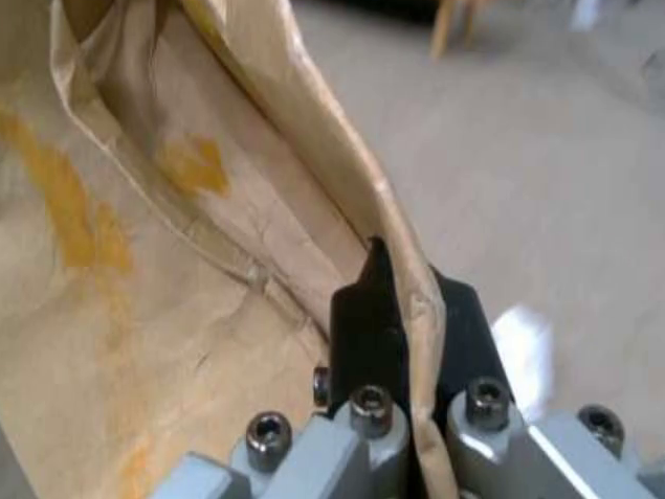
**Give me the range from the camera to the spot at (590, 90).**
Approximately 1.299 meters.

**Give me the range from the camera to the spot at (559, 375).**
Approximately 0.560 meters.

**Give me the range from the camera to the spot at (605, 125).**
Approximately 1.134 meters.

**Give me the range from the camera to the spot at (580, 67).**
Approximately 1.450 meters.

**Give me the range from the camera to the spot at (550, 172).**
Approximately 0.940 meters.

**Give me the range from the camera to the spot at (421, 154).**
Approximately 0.964 meters.

